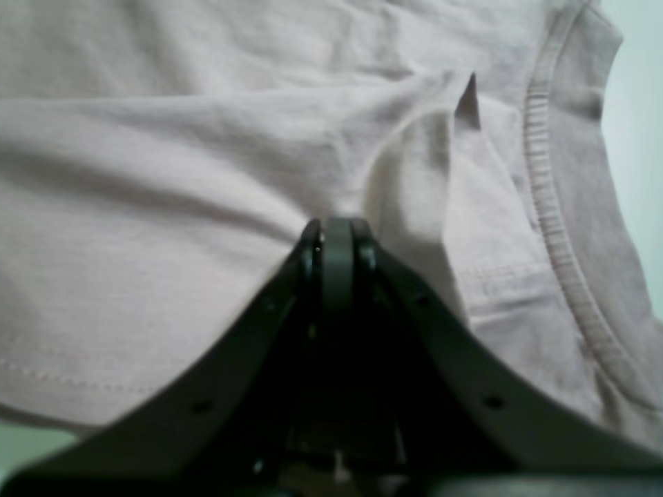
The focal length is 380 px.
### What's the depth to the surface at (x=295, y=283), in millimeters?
89 millimeters

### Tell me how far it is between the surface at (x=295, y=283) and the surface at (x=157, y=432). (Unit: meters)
0.044 meters

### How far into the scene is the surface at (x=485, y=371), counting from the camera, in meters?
0.062 meters

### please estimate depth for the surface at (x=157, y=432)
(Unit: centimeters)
5.2 centimeters

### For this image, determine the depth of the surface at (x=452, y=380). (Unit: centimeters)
6.0 centimeters

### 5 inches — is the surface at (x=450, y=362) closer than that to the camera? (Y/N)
Y

